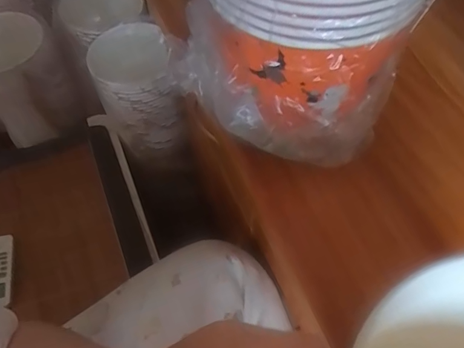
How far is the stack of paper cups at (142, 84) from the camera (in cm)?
80.5
